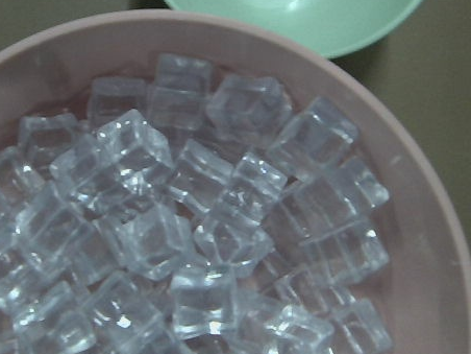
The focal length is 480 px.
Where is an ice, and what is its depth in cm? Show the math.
Pixel: (248, 109)
Edge pixels: (220, 85), (281, 127)
Apparent size = sqrt((281 - 220)^2 + (127 - 85)^2) = 74 px
Actual size ≈ 2.9 cm
Distance = focal length * actual size / apparent size = 480 * 2.9 / 74 = 18.8 cm
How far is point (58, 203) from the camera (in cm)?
19.2
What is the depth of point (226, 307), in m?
0.184
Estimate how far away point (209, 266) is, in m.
0.193
